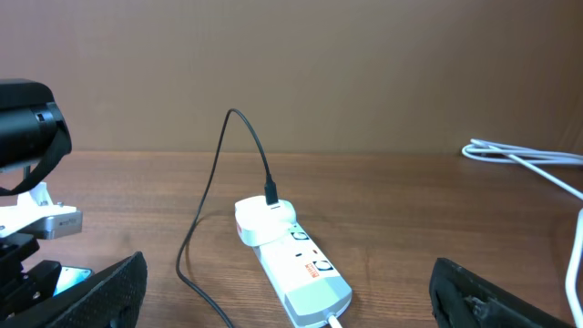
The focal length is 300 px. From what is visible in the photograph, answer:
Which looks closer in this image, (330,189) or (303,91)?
(330,189)

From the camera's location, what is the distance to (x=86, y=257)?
1.203ft

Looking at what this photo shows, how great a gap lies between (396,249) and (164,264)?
28.5cm

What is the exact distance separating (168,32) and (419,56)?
1.558ft

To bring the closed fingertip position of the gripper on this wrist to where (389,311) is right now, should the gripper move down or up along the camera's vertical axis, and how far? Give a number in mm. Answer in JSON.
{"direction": "down", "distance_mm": 111}

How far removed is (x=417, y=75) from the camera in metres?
0.562

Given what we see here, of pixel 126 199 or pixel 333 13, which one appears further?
pixel 333 13

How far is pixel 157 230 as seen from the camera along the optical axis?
411 mm

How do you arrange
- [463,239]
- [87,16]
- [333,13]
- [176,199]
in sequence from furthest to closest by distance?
[87,16] → [333,13] → [176,199] → [463,239]

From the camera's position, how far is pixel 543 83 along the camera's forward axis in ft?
1.802

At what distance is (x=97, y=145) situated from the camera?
26.99 inches

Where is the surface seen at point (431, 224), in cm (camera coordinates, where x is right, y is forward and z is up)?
(19.9, 41.1, -8.6)

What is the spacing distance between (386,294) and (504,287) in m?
0.128

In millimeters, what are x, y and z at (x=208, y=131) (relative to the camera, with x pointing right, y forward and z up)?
(-177, 649, 69)

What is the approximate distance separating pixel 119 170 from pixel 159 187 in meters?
0.126

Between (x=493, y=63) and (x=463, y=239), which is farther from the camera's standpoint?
(x=493, y=63)

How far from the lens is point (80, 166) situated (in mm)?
612

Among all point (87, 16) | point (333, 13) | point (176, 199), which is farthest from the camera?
point (87, 16)

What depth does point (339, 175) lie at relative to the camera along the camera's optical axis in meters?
0.549

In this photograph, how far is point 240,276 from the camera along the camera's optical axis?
0.334m

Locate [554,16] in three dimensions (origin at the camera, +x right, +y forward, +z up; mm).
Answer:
(452, 500, 249)

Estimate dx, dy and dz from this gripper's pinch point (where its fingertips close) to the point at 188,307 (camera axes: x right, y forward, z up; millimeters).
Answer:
(-102, 203, -112)

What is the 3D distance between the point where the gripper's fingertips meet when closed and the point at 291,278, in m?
0.218

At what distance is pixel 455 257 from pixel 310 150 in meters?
0.363

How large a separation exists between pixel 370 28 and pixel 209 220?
0.432 m

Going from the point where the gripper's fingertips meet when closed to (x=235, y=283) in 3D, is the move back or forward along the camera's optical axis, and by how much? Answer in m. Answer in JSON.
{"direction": "forward", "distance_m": 0.230}

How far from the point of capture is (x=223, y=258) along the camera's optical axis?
0.360 meters
